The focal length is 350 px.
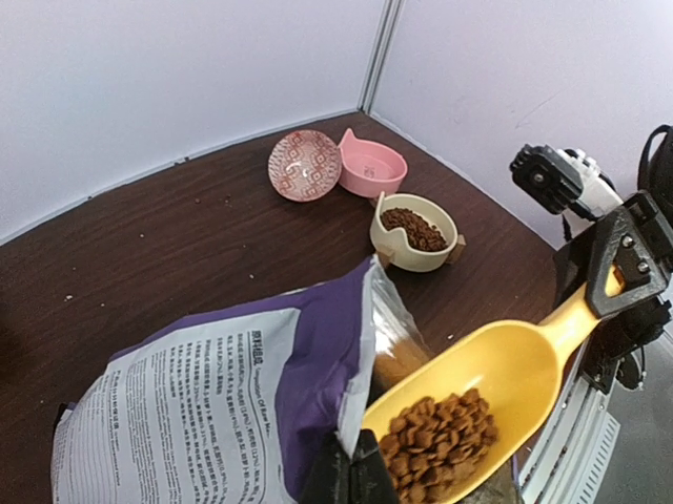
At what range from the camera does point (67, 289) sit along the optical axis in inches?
14.37

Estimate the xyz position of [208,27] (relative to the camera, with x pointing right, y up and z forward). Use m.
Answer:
(-0.224, 0.384, 0.462)

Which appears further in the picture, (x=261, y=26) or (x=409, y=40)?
(x=409, y=40)

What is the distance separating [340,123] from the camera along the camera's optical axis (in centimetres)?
77.7

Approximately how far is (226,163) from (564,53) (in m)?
0.671

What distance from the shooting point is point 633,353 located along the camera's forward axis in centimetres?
49.1

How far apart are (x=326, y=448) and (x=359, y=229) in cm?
48.0

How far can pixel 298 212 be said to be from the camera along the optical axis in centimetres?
54.4

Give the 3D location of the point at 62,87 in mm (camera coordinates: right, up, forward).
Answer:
(-403, 249, 349)

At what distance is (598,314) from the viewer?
161 millimetres

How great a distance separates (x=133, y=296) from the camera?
38.6 cm

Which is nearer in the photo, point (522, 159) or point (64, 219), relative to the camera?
point (522, 159)

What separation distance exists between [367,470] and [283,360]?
79 millimetres

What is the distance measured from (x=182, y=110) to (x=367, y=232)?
387 millimetres

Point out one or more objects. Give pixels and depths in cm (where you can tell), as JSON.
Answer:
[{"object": "cream bowl", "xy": [415, 232]}, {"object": "pet food", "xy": [436, 446], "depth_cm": 13.0}]

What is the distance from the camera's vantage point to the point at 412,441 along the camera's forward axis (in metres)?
0.131

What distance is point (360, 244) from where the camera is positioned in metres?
0.527

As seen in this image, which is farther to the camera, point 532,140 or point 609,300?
point 532,140
